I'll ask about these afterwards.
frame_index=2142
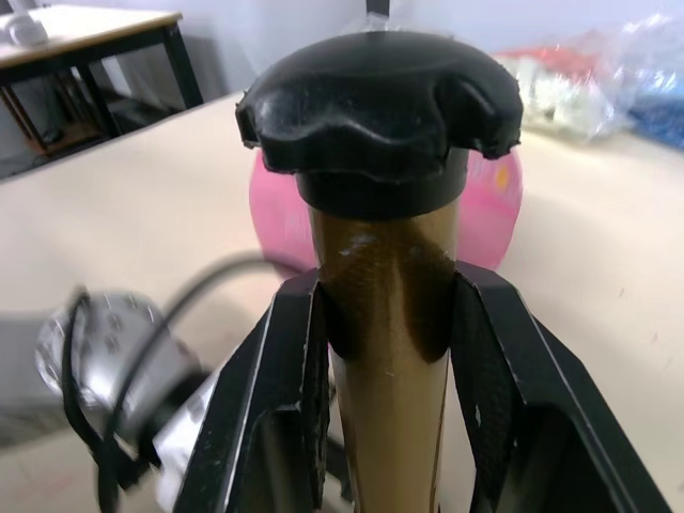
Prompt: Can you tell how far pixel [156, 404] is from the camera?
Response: About 17.9 cm.

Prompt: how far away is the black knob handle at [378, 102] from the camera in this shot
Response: The camera is 5.9 cm from the black knob handle at [378, 102].

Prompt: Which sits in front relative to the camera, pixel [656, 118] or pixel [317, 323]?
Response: Pixel [317, 323] is nearer the lens.

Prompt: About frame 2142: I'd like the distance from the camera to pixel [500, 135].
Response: Pixel [500, 135] sits about 6.1 cm away.

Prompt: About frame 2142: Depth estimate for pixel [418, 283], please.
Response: Its depth is about 7.7 cm.

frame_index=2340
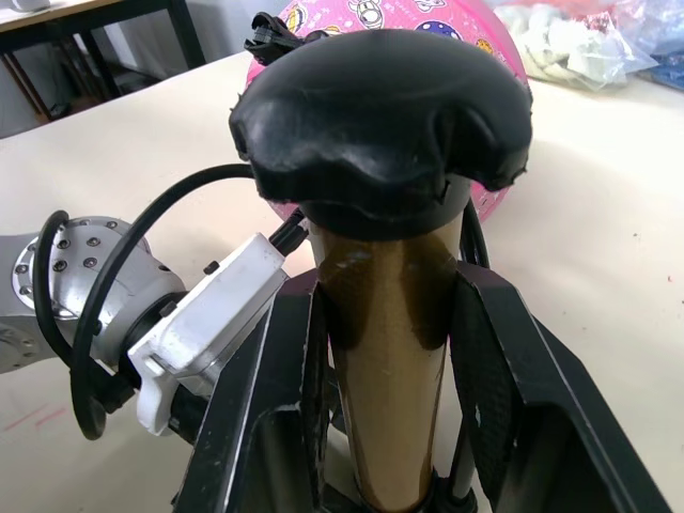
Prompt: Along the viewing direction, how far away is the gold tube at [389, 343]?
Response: Around 8.4 cm.

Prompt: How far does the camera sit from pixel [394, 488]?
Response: Roughly 12.0 cm.

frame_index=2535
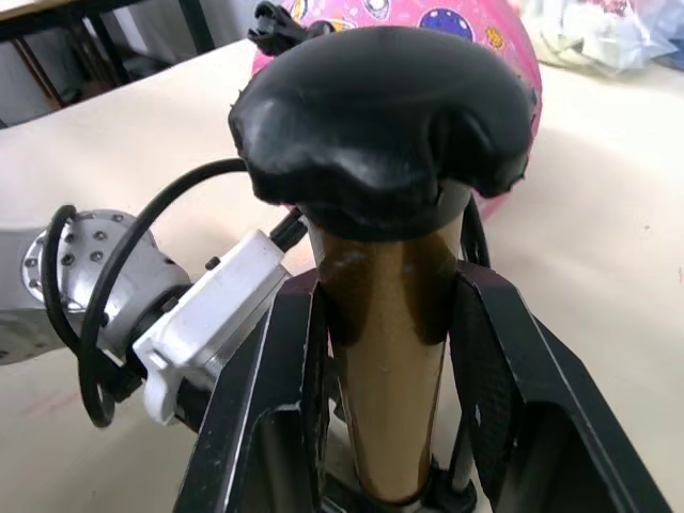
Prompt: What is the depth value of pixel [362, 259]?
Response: Around 7.2 cm.

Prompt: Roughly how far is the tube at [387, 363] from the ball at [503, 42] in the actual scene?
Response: 17.1 cm or so.

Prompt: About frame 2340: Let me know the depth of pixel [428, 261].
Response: The camera is 7.4 cm from pixel [428, 261].

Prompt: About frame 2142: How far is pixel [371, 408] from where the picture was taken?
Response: Depth: 9.8 cm.

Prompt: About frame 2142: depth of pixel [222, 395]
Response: Roughly 6.1 cm from the viewpoint.

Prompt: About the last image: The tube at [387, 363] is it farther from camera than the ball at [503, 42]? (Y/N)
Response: N

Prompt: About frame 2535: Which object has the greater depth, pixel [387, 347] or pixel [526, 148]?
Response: Looks like pixel [387, 347].

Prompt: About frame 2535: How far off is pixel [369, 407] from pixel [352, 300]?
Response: I get 3.7 cm.

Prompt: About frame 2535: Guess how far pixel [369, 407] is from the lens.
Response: 10.3 cm.

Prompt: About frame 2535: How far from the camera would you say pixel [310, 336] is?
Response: Close to 6.9 cm.

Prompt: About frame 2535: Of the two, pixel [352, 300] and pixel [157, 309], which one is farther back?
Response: I think pixel [157, 309].

